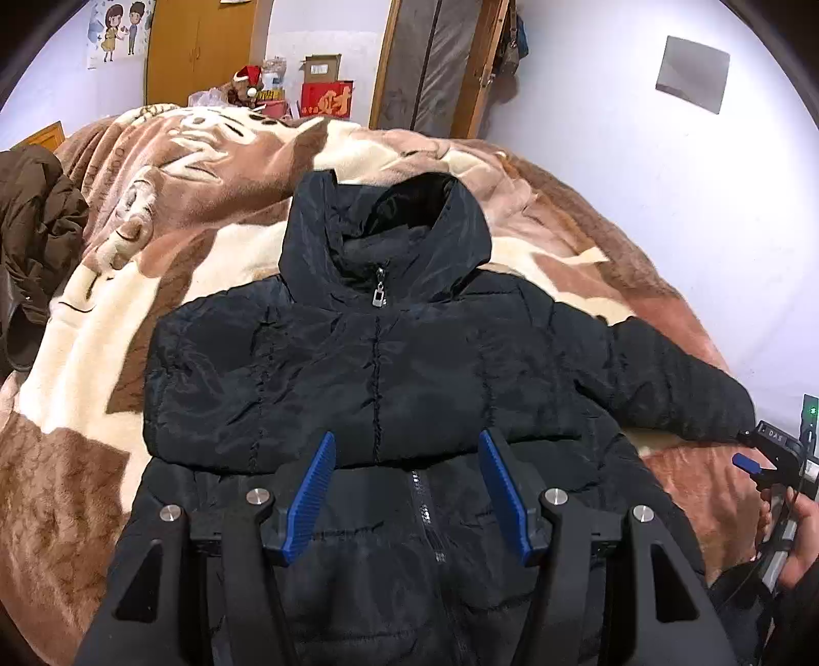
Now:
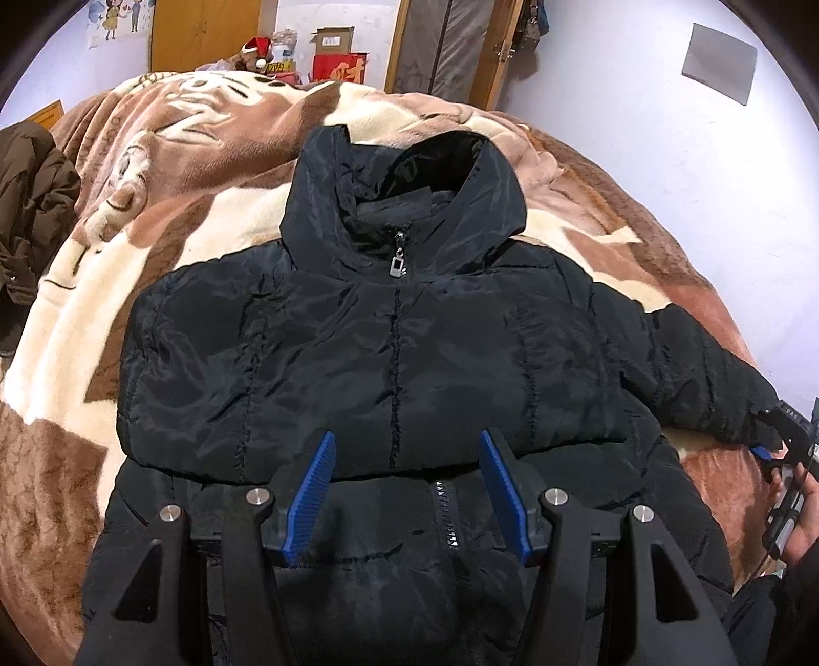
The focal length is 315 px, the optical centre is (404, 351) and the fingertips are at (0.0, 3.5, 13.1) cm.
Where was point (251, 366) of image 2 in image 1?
[261, 381]
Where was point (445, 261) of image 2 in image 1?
[419, 292]
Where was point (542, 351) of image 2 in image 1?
[499, 364]
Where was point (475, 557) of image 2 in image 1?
[446, 532]
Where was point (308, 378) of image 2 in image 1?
[308, 389]
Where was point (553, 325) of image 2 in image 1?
[510, 342]
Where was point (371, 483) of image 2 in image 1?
[359, 471]
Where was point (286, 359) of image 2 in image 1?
[290, 375]
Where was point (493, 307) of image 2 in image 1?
[457, 329]
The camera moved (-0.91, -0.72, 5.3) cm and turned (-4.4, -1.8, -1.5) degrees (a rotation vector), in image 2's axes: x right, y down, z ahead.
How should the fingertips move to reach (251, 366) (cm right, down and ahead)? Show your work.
In image 1: (261, 381)
Lens distortion: small
With the camera's turn undone = (261, 381) rotated by (4.4, 1.8, 1.5) degrees = (273, 353)
Shift in x = 273 - 251 = 22 px
Pixels from centre = 273 - 404 = -131 px
Depth = (focal length * move right - pixels from centre * move ahead) / shift = (315 * (-0.91) - (-131) * 5.3) / 22 = (-286.65 - (-694.3)) / 22 = 407.65 / 22 = 18.5 cm
Right of the camera ~ -9.8 cm
Down from the camera ~ 1.0 cm
Offset = (right, down, depth) - fingertips = (-9.8, 1.0, 18.5) - (0.0, 3.5, 13.1) = (-9.8, -2.5, 5.4) cm
Would the fingertips close on that exact spot? no
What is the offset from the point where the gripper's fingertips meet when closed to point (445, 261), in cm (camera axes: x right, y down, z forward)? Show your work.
In image 1: (419, 292)
Lens distortion: too large to triangulate
Estimated depth ~ 28.2 cm
Right of the camera ~ 3.8 cm
Down from the camera ~ -8.4 cm
Offset = (right, down, depth) - fingertips = (3.8, -8.4, 28.2) - (0.0, 3.5, 13.1) = (3.8, -11.9, 15.1) cm
Would the fingertips close on that exact spot? no
